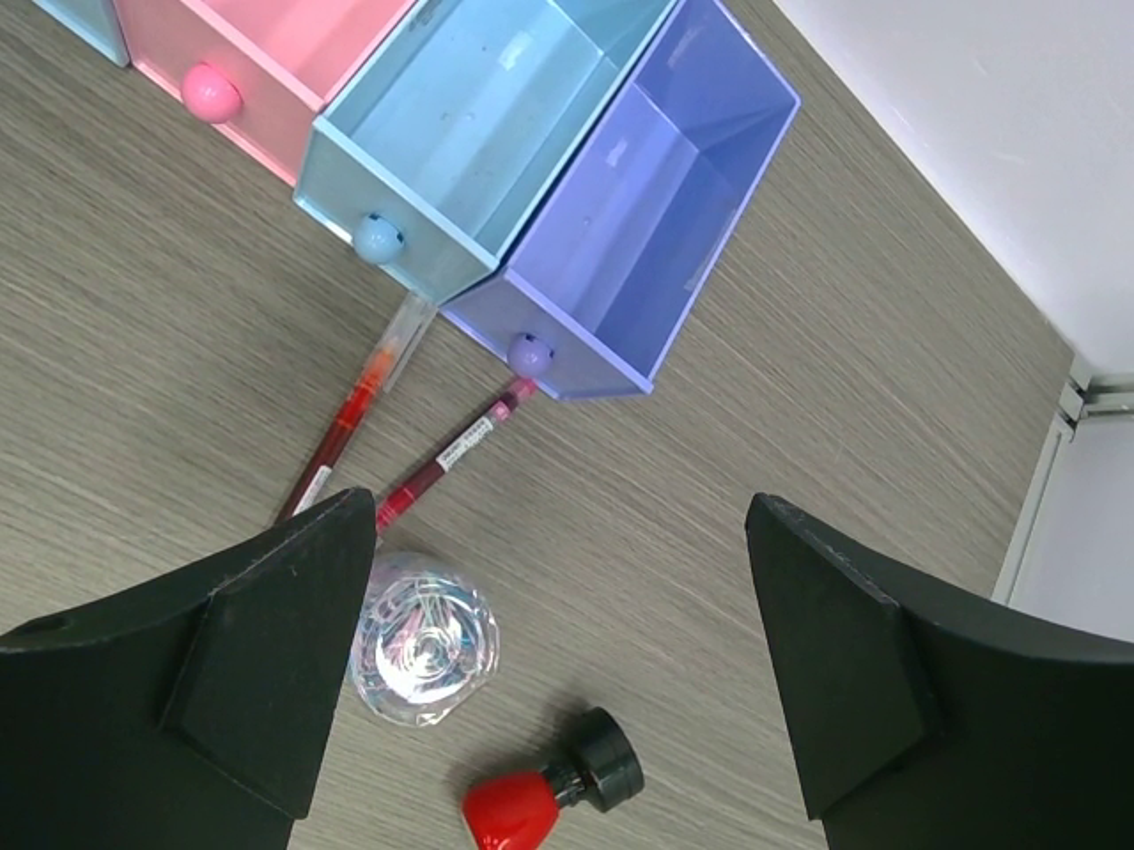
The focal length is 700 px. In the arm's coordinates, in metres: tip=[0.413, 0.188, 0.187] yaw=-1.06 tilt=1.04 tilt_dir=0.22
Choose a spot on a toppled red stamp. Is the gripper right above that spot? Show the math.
Toppled red stamp: at (534, 804)
Going straight down, the gripper lands at: (396, 501)
Offset right in the image ≈ 0.058 m
Offset up in the image ≈ -0.128 m
Image right, in the arm's axes = (cos(yaw), sin(yaw)) = (cos(-1.06), sin(-1.06)) = (0.489, -0.872)
Image up, in the arm's axes = (-sin(yaw), cos(yaw)) = (0.872, 0.489)
Move = offset right × image right + offset up × image up = 0.058 × (0.489, -0.872) + (-0.128) × (0.872, 0.489) = (-0.083, -0.113) m
New position = tip + move = (0.413, 0.188) + (-0.083, -0.113) = (0.330, 0.075) m
Length of the move = √((-0.083)² + (-0.113)²) = 0.140 m
Lined up (within 0.02 m)? 0.140 ≥ 0.02, so no
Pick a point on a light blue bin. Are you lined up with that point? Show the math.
Light blue bin: at (479, 126)
Going straight down, the gripper lands at: (396, 501)
Offset right in the image ≈ 0.031 m
Offset up in the image ≈ 0.173 m
Image right, in the arm's axes = (cos(yaw), sin(yaw)) = (cos(-1.06), sin(-1.06)) = (0.489, -0.872)
Image up, in the arm's axes = (-sin(yaw), cos(yaw)) = (0.872, 0.489)
Move = offset right × image right + offset up × image up = 0.031 × (0.489, -0.872) + 0.173 × (0.872, 0.489) = (0.166, 0.058) m
New position = tip + move = (0.413, 0.188) + (0.166, 0.058) = (0.579, 0.246) m
Length of the move = √(0.166² + 0.058²) = 0.176 m
Lined up (within 0.02 m)? 0.176 ≥ 0.02, so no
